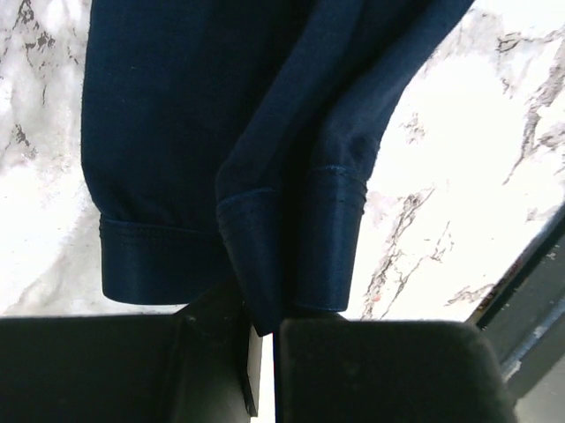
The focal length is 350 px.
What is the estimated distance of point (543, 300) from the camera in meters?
0.280

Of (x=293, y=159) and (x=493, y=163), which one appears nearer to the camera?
(x=293, y=159)

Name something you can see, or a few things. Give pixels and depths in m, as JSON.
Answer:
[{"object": "underwear", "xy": [221, 115], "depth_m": 0.129}]

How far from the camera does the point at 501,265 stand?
0.795 ft

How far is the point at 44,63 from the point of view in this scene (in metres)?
0.118

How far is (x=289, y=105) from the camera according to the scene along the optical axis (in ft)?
0.274

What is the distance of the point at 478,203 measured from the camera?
209 millimetres

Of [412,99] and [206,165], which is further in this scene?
[412,99]

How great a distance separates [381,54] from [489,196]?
0.159 metres

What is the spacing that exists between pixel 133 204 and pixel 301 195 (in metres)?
0.072

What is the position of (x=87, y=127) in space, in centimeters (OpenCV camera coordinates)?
(-7.0, -3.1, 12.2)

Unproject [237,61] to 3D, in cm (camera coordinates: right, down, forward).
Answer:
(-1.7, -5.7, 12.6)

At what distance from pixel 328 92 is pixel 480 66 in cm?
12.8

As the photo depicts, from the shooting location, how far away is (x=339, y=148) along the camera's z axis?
0.081 meters

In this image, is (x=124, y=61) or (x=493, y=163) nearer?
(x=124, y=61)

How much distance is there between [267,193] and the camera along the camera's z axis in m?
0.082

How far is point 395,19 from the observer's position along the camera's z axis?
0.290 feet

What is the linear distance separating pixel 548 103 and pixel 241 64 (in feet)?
0.582
